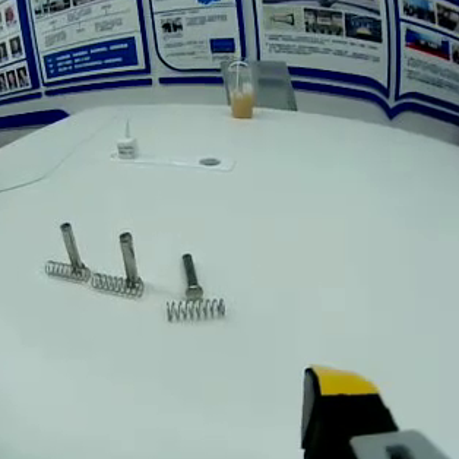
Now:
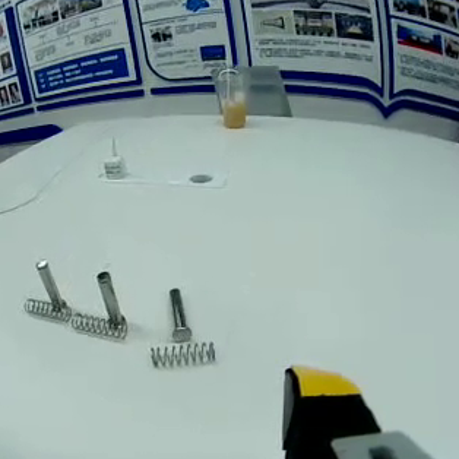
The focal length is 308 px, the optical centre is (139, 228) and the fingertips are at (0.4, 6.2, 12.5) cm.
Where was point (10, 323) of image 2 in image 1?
[28, 286]
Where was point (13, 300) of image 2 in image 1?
[32, 264]
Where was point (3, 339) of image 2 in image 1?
[20, 301]
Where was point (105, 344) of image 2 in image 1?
[122, 301]
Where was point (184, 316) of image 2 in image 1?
[196, 277]
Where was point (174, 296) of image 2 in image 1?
[186, 260]
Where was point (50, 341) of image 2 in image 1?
[67, 300]
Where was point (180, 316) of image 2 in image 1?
[192, 278]
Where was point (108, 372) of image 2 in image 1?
[123, 329]
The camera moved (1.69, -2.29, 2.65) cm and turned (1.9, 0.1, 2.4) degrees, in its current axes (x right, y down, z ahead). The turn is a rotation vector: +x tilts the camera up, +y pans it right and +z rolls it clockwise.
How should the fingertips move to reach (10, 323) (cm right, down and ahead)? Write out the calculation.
Match in image 1: (28, 286)
Lens distortion: too large to triangulate
Depth by eye ~ 29.6 cm
Right of the camera ~ -13.7 cm
Down from the camera ~ 10.1 cm
From the fingertips = (right, down, depth) - fingertips = (-13.7, 10.1, 29.6) - (0.4, 6.2, 12.5) = (-14.1, 3.9, 17.1) cm
Between the fingers? no
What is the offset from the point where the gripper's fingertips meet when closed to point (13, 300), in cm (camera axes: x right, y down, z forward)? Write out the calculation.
Match in image 1: (32, 264)
Lens distortion: too large to triangulate
Depth by eye ~ 33.0 cm
Right of the camera ~ -14.6 cm
Down from the camera ~ 8.4 cm
From the fingertips = (right, down, depth) - fingertips = (-14.6, 8.4, 33.0) - (0.4, 6.2, 12.5) = (-15.0, 2.2, 20.5) cm
Between the fingers? no
